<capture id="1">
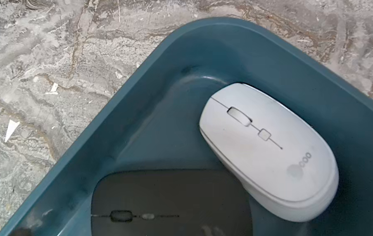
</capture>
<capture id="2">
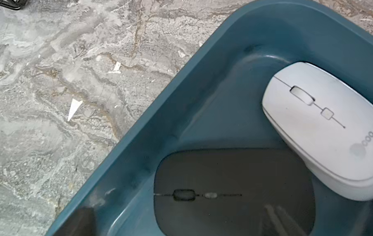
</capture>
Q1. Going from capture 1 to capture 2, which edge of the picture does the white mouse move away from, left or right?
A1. Left.

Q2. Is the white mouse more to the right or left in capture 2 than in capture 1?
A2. Right.

